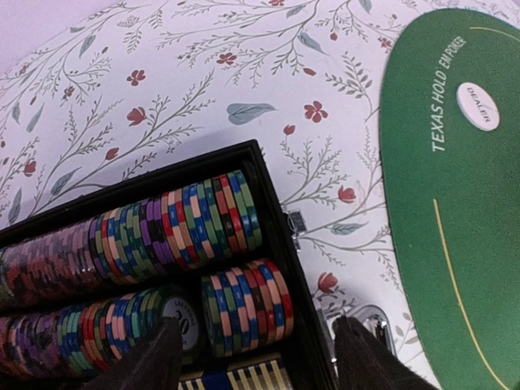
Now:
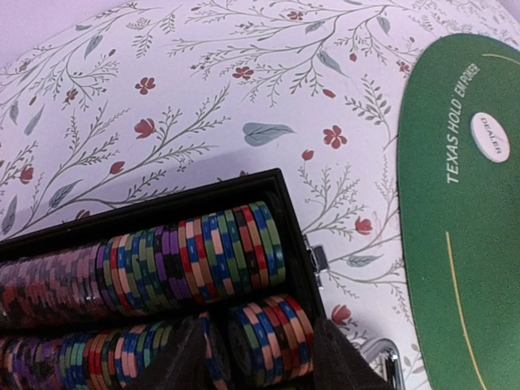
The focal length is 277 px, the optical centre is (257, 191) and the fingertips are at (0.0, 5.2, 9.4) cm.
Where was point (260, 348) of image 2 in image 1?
[237, 309]
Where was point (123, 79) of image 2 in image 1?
[115, 73]
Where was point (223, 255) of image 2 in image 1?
[201, 218]
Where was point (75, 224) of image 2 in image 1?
[72, 204]
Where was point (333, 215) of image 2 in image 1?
[316, 185]
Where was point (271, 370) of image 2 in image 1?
[247, 333]
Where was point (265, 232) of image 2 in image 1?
[239, 195]
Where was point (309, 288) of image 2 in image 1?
[287, 250]
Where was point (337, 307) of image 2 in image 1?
[323, 275]
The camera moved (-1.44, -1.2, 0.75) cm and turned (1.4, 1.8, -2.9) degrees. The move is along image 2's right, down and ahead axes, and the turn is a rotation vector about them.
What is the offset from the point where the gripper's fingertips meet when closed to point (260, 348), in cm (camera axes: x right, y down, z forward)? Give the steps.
In image 1: (237, 309)
Lens distortion: too large to triangulate
Depth by eye ~ 9.3 cm
Right of the camera ~ 0.1 cm
Down from the camera ~ 5.9 cm
From the fingertips = (right, down, depth) - fingertips = (0.1, 5.9, 9.3) - (0.0, 5.2, 9.4) = (0.1, 0.7, -0.1) cm
Between the fingers? yes
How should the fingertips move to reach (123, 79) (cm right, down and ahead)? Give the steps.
In image 1: (115, 73)
Lens distortion: too large to triangulate
Depth by eye ~ 19.0 cm
Right of the camera ~ -10.7 cm
Down from the camera ~ -8.9 cm
From the fingertips = (right, down, depth) - fingertips = (-10.7, -8.9, 19.0) - (0.0, 5.2, 9.4) = (-10.7, -14.1, 9.6) cm
Between the fingers? no
